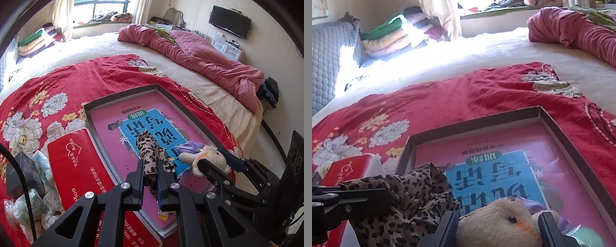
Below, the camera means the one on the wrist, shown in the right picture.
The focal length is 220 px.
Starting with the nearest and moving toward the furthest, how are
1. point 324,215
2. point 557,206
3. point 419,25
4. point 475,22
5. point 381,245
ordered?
point 324,215 → point 381,245 → point 557,206 → point 419,25 → point 475,22

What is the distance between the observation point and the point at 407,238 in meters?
0.137

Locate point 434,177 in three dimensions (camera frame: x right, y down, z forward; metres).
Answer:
(-0.027, 0.048, 0.193)

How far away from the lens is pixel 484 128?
358 mm

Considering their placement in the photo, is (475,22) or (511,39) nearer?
(511,39)

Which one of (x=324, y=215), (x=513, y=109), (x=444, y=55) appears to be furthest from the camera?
(x=444, y=55)

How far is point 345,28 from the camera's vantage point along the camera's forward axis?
1590 mm

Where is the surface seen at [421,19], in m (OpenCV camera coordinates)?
(-0.526, -1.210, 2.338)

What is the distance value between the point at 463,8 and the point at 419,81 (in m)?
2.780

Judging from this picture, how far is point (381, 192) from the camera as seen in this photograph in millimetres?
140

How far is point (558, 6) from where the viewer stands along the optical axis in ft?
8.409

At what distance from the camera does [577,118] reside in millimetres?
323

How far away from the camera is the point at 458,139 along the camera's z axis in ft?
1.182

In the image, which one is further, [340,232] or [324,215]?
[340,232]

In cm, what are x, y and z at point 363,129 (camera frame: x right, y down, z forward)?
(-27.5, 0.9, 55.8)

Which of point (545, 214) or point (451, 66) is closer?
point (545, 214)

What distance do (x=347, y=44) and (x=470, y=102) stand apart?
5.118 ft

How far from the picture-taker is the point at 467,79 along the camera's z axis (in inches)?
25.91

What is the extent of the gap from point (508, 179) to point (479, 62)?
0.686 m

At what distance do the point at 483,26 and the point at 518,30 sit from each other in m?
1.263

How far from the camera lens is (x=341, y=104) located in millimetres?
932

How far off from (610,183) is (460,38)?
265.9 centimetres

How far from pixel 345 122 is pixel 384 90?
0.285 m
